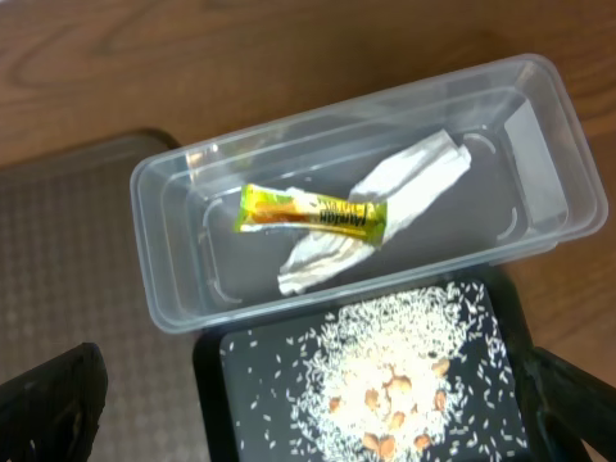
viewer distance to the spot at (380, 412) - 36 cm
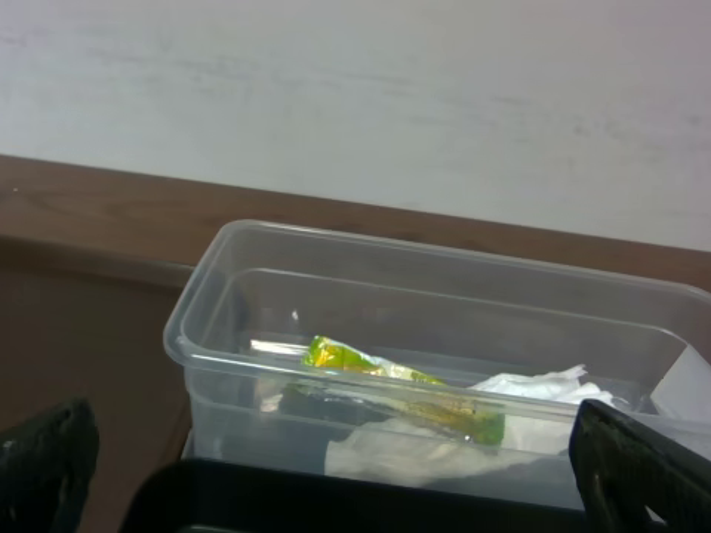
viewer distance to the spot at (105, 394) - 29 cm
